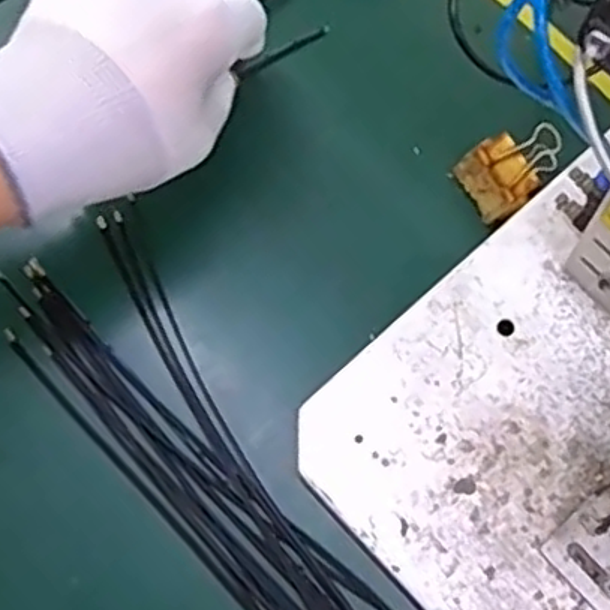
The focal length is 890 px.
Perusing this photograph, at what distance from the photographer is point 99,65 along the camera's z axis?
361mm

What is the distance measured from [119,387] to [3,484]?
0.07 meters

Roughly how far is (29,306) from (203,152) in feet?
0.36

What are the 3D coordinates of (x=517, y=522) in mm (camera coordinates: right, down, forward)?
(90, 91, 365)

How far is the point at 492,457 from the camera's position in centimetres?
37.6

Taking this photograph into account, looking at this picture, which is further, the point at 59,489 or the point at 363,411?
the point at 59,489

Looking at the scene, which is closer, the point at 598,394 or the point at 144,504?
the point at 598,394

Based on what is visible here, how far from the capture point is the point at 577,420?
379 mm

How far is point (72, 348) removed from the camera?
0.42 metres

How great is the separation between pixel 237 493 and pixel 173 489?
29 millimetres

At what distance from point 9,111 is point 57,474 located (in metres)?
0.17

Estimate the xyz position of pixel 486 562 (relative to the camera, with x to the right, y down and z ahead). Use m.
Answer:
(0.075, 0.107, 0.360)

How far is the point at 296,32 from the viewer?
47.9 centimetres

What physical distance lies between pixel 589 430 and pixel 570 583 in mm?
66

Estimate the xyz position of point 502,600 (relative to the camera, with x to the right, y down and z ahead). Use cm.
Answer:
(8.1, 12.1, 35.5)

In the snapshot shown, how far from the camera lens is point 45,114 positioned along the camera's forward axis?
0.36 m

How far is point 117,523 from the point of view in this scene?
433mm

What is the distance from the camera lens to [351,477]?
14.80 inches

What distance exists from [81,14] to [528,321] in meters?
0.23

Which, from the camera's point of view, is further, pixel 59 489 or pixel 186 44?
pixel 59 489

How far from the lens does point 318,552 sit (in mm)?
381
